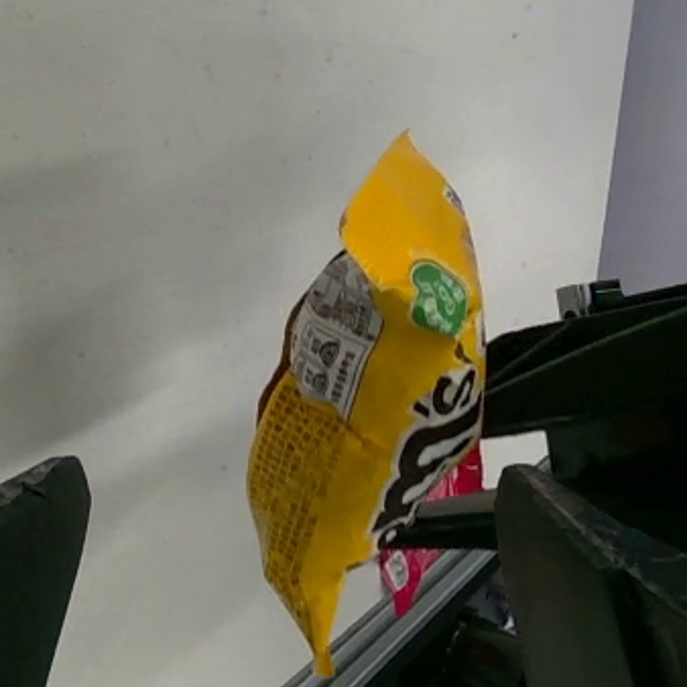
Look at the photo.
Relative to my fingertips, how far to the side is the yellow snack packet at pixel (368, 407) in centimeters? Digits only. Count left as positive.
-1.6
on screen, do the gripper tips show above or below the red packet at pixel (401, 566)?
above
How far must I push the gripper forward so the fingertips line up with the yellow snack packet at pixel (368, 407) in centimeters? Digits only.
1.5
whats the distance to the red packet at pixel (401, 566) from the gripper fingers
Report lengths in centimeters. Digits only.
32.5
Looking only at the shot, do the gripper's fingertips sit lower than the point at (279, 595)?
no
